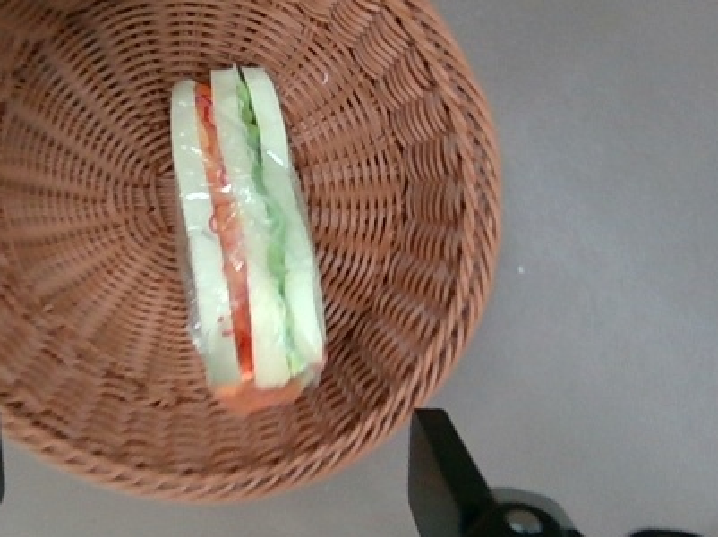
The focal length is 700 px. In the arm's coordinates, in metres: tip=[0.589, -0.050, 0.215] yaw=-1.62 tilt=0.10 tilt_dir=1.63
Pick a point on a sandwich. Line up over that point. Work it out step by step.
Sandwich: pixel (249, 237)
Spot straight below the gripper: (254, 287)
Offset right in the picture: about -0.004 m
Offset up in the picture: about 0.016 m
Picture right, in the arm's axes = (cos(yaw), sin(yaw)) = (cos(-1.62), sin(-1.62)) = (-0.049, -0.999)
Picture up, in the arm's axes = (-sin(yaw), cos(yaw)) = (0.999, -0.049)
Move = offset right * picture right + offset up * picture up = -0.004 * (-0.049, -0.999) + 0.016 * (0.999, -0.049) = (0.016, 0.003) m
Goal = tip + move = (0.589, -0.050) + (0.016, 0.003) = (0.605, -0.047) m
Length of the move = sqrt(0.016^2 + 0.003^2) = 0.016 m
Lined up already (within 0.02 m)? 0.016 < 0.02, so yes
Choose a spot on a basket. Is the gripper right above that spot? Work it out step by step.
Basket: pixel (27, 115)
Spot straight below the gripper: (254, 287)
Offset right in the picture: about -0.127 m
Offset up in the picture: about 0.060 m
Picture right, in the arm's axes = (cos(yaw), sin(yaw)) = (cos(-1.62), sin(-1.62)) = (-0.049, -0.999)
Picture up, in the arm's axes = (-sin(yaw), cos(yaw)) = (0.999, -0.049)
Move = offset right * picture right + offset up * picture up = -0.127 * (-0.049, -0.999) + 0.060 * (0.999, -0.049) = (0.066, 0.124) m
Goal = tip + move = (0.589, -0.050) + (0.066, 0.124) = (0.655, 0.074) m
Length of the move = sqrt(0.066^2 + 0.124^2) = 0.140 m
Lined up (within 0.02 m)? 0.140 >= 0.02, so no
